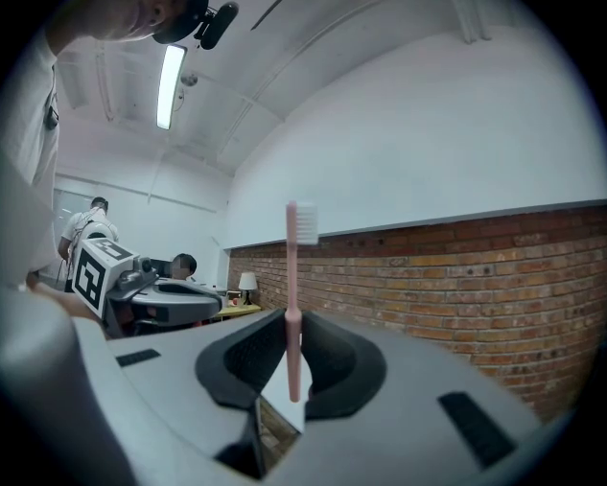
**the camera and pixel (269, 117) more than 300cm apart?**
no

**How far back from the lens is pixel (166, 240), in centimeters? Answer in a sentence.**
Pixel (166, 240) appears at a camera distance of 167.2cm.

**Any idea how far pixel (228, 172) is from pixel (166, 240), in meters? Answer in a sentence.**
The straight-line distance between pixel (228, 172) and pixel (166, 240) is 1.654m.

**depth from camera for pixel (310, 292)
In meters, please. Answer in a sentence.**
The distance between the lens and pixel (310, 292) is 1.041m.

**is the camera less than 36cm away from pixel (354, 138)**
no

